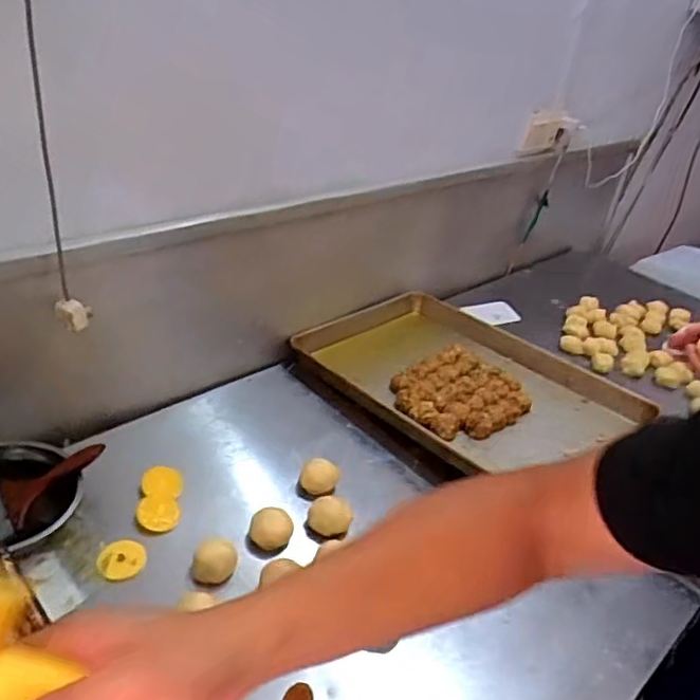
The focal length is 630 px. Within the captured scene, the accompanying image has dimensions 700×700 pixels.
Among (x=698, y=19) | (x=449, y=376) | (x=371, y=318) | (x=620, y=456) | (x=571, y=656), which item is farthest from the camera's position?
(x=698, y=19)

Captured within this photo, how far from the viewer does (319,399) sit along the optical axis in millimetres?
1118

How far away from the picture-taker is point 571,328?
1.397 metres

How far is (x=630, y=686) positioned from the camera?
75.9 centimetres

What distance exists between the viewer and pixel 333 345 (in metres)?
1.255

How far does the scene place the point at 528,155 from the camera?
1458 millimetres

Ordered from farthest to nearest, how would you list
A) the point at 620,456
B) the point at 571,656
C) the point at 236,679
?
the point at 571,656 > the point at 620,456 > the point at 236,679

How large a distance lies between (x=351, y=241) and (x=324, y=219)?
0.399 ft

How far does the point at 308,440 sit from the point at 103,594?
0.394 metres

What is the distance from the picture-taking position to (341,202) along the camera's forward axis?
3.698 feet

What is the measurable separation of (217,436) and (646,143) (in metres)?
1.528

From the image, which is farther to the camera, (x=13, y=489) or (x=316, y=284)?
(x=316, y=284)

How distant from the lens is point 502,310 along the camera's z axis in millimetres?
1476

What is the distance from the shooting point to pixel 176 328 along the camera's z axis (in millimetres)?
1061

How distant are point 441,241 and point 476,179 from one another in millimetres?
163

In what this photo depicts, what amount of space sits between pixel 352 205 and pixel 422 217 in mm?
227

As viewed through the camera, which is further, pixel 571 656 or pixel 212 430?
pixel 212 430

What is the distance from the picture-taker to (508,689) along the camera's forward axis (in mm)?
737

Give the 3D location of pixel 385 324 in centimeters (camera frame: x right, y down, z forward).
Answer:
(7.3, -5.3, 130.6)

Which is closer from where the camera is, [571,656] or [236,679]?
[236,679]

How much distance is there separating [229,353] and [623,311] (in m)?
0.916

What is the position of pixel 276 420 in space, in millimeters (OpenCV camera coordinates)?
(-125, 119, 1076)

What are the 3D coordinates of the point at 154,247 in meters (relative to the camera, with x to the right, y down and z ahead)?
(-0.288, -0.150, 0.934)
